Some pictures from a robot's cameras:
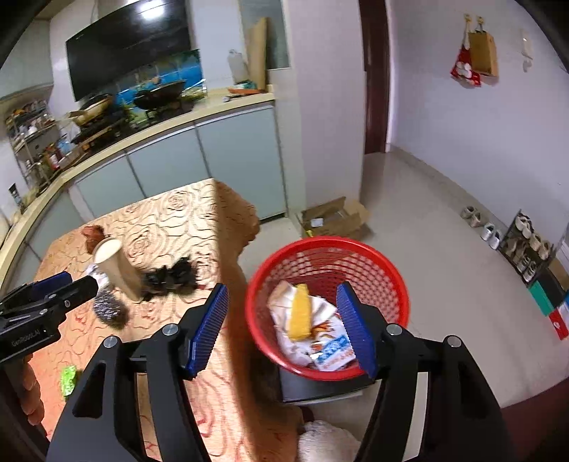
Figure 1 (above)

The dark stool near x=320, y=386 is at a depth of 31.9 cm.
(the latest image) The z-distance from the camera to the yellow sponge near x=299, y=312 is 28.6 cm.
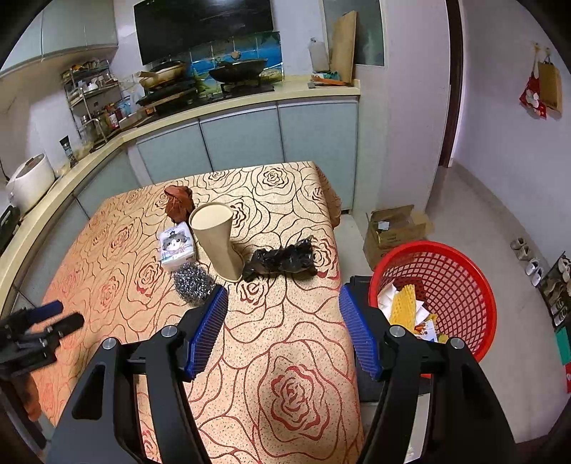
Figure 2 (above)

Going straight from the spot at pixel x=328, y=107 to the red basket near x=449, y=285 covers 88.8 cm.
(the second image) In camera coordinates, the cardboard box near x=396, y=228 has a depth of 87.4 cm.
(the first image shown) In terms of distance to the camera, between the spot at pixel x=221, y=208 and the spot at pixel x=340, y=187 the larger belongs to the spot at pixel x=340, y=187.
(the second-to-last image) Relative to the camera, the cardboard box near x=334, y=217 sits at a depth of 104.9 cm.
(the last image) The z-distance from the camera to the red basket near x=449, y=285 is 28.7 cm.
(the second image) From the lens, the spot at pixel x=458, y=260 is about 26.2 cm away.
